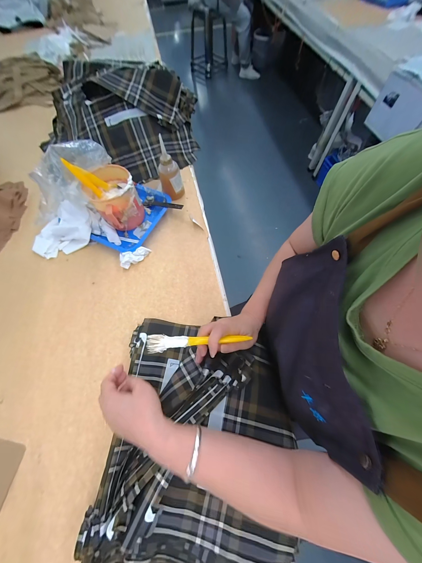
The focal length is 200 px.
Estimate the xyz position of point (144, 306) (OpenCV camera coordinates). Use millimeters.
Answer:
(-160, 60, 489)

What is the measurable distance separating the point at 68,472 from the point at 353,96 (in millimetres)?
1885

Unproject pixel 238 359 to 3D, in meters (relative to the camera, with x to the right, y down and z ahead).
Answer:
(0.053, 0.149, 0.383)

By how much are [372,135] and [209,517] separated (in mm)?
1799

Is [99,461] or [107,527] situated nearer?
[107,527]

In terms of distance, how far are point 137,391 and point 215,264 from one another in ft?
1.066

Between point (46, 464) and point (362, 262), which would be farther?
point (46, 464)

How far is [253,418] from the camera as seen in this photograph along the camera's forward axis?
0.359 meters

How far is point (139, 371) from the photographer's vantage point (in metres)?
0.408

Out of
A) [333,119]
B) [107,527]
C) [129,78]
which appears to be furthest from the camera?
[333,119]

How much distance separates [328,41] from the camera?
1.087 metres

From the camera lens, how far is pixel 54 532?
13.09 inches

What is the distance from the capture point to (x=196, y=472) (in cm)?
24.9

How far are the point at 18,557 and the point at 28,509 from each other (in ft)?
0.182

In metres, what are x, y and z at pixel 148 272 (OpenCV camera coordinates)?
(-0.163, -0.024, 0.530)

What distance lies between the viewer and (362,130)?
1.184 metres

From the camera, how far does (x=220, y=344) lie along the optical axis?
332 mm

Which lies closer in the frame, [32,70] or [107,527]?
[107,527]

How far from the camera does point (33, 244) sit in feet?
1.879

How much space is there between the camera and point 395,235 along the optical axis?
0.185 m

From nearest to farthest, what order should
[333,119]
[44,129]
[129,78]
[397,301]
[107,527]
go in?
1. [397,301]
2. [107,527]
3. [129,78]
4. [44,129]
5. [333,119]

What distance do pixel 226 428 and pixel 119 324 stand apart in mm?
313

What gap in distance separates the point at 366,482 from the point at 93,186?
67.8 centimetres
